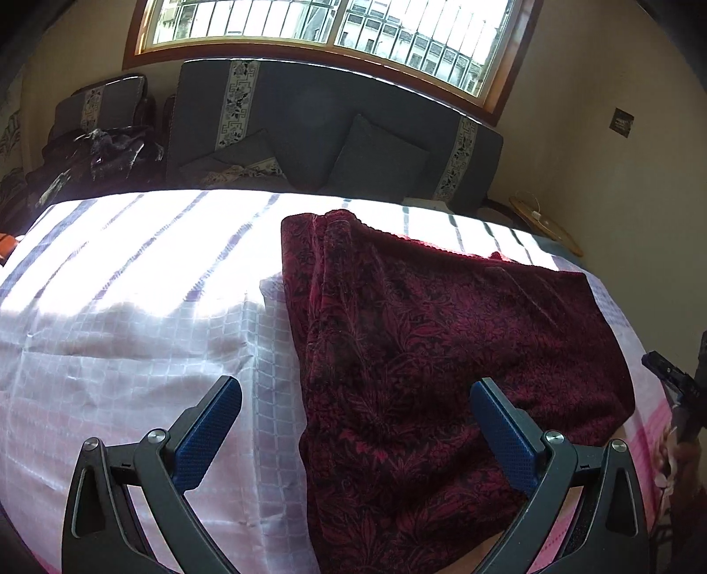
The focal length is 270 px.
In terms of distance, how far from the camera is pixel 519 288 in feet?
0.763

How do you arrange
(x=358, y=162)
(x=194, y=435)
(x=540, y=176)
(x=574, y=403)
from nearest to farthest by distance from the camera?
1. (x=194, y=435)
2. (x=574, y=403)
3. (x=358, y=162)
4. (x=540, y=176)

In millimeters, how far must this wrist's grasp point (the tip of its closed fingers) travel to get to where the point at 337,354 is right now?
11

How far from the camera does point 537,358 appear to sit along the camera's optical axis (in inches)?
7.61

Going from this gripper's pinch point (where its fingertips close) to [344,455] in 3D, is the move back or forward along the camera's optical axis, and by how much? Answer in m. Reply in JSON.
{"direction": "back", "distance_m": 0.022}

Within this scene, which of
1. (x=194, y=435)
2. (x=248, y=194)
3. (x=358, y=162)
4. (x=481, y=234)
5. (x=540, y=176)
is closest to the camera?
(x=194, y=435)

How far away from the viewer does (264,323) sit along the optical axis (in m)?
0.195

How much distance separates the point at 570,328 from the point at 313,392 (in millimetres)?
295

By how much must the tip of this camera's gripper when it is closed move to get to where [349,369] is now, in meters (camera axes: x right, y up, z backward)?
(-0.002, -0.001, -0.001)

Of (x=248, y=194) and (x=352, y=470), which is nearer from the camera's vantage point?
(x=352, y=470)

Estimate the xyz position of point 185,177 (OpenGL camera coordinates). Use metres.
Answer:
(-0.643, 0.459, -0.817)

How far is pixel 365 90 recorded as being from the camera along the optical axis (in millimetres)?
851

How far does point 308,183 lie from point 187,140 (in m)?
0.556

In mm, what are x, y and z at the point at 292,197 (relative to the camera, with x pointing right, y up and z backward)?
(-85, 140, -352)

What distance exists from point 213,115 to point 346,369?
44.15 inches

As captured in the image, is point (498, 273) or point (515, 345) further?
point (498, 273)

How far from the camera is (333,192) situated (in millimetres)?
1041

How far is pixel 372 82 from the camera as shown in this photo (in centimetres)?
83.4

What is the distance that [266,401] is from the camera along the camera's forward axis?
151 mm

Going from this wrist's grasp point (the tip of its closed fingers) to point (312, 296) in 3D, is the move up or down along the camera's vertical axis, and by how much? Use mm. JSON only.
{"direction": "up", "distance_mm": 36}

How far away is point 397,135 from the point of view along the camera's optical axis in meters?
0.986

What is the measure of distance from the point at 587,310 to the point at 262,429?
1.361 ft

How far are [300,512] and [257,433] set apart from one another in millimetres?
52

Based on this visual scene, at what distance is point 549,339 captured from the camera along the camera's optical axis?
0.704ft

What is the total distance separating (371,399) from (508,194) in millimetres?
1789

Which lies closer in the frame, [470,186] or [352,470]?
[352,470]

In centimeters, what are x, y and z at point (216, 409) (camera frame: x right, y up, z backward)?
(-5.1, -4.1, -8.5)
